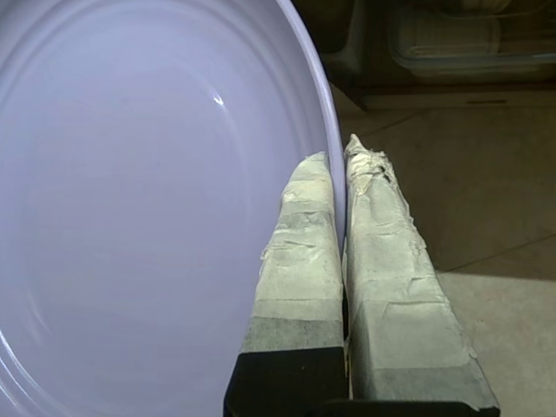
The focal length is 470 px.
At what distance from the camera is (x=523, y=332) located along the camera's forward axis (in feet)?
3.044

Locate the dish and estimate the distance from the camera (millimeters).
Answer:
[107,180], 186 millimeters

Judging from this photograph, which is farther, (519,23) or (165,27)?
(519,23)

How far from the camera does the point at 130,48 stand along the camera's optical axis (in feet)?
0.585

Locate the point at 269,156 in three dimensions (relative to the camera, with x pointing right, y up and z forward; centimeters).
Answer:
(-0.3, 1.7, 15.4)

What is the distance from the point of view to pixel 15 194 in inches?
7.95

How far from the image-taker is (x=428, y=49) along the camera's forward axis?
0.698 m

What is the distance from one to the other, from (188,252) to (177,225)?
0.035ft

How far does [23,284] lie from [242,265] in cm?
10.0

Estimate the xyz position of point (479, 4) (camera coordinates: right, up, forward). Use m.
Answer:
(0.303, 0.308, 0.686)

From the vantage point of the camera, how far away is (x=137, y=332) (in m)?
0.179

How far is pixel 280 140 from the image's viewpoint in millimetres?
150

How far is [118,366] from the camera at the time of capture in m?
0.181

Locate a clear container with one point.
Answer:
(493, 18)

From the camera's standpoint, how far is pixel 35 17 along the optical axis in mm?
189

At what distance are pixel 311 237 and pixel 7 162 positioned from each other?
160 mm

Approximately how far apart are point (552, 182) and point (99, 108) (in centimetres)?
94.3

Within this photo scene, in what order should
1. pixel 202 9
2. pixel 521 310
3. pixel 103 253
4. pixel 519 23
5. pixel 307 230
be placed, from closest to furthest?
pixel 307 230
pixel 202 9
pixel 103 253
pixel 519 23
pixel 521 310

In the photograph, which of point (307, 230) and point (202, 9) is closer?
point (307, 230)
